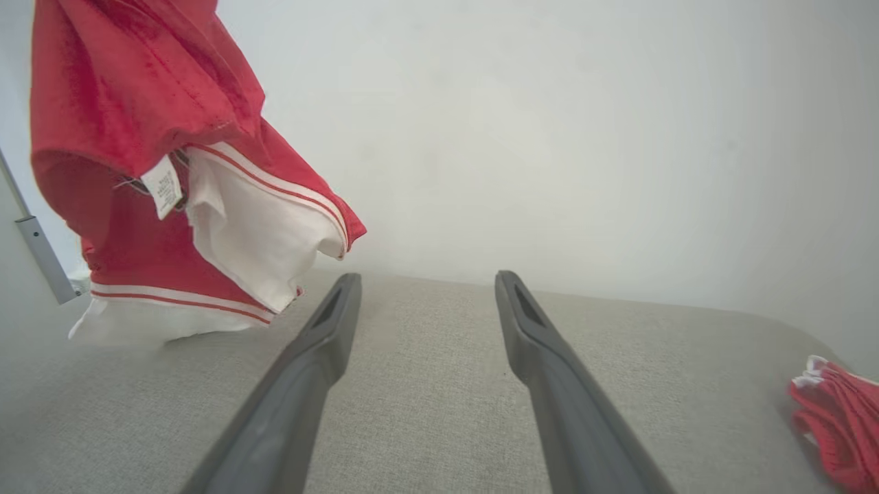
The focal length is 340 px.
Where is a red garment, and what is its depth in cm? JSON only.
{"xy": [147, 90], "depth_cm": 19.3}
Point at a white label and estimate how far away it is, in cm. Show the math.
Location: (160, 179)
Endpoints: (154, 167), (173, 207)
Span in the image = sqrt((173 - 154)^2 + (207 - 167)^2) = 44 px
Actual span ≈ 2.6 cm
Distance = focal length * actual span / span in the image = 340 * 2.6 / 44 = 20.1 cm
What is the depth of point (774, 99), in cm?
45.2
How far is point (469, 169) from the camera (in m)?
0.603
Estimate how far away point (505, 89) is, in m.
0.536
